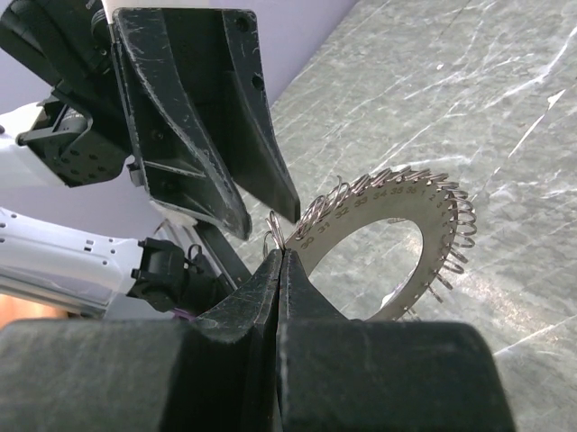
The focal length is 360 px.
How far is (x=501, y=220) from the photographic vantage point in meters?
0.375

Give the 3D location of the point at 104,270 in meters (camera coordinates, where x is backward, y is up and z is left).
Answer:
(-0.461, -0.074, 0.250)

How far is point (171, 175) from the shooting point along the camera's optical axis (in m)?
0.204

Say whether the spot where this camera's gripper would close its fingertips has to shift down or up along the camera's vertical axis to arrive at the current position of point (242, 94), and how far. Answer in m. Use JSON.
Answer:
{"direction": "up", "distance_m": 0.082}

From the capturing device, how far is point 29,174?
0.298 metres

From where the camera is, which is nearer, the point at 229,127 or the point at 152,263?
the point at 229,127

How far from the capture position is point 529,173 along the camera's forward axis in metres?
0.380

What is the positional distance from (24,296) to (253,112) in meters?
0.760

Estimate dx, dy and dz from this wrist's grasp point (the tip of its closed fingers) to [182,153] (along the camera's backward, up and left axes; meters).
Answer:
(-0.041, 0.051, 0.055)

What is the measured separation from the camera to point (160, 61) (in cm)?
16.9

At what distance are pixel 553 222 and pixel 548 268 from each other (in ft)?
0.158

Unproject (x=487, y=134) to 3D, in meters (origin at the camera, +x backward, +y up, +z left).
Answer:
(-0.432, 0.098, -0.236)

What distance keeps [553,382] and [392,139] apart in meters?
0.347

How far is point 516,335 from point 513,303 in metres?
0.029

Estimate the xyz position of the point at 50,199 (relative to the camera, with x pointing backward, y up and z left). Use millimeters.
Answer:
(-664, 28, 464)

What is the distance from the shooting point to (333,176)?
0.559 meters

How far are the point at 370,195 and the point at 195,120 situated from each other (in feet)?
0.297

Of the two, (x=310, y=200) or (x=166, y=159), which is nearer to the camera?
(x=166, y=159)

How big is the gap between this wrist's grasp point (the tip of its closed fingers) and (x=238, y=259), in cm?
46.7

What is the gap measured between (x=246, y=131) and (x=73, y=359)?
168 mm

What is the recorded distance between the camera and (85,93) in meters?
0.250

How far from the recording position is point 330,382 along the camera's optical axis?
0.031 m

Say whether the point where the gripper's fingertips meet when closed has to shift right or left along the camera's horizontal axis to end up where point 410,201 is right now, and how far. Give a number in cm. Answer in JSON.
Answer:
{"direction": "right", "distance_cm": 6.4}

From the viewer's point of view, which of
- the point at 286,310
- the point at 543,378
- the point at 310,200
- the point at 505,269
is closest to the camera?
the point at 286,310

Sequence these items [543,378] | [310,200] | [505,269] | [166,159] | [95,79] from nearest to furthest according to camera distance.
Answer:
[166,159] → [95,79] → [543,378] → [505,269] → [310,200]

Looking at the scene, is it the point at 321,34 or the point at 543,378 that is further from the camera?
the point at 321,34

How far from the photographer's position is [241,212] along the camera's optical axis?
0.163 metres
